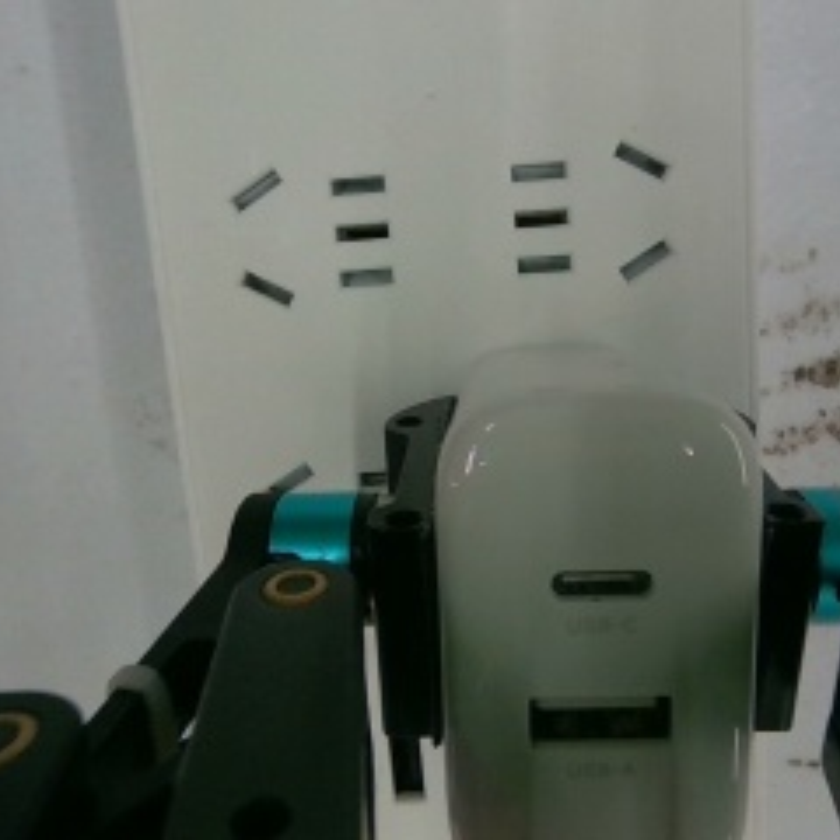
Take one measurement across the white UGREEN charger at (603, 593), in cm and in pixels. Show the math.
Physical size ≈ 3.1 cm
Edges: (439, 593), (754, 593)
Apparent size = 754 − 439 = 315 px
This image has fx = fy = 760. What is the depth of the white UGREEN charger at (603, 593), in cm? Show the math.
Distance from the camera = focal length × physical size ÷ apparent size = 760 × 3.1 ÷ 315 = 7.5 cm
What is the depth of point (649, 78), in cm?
10.2
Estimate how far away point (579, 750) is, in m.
0.077
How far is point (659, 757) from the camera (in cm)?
7.6
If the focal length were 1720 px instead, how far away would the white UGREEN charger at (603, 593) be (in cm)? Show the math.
Distance from the camera = focal length × physical size ÷ apparent size = 1720 × 3.1 ÷ 315 = 16.9 cm
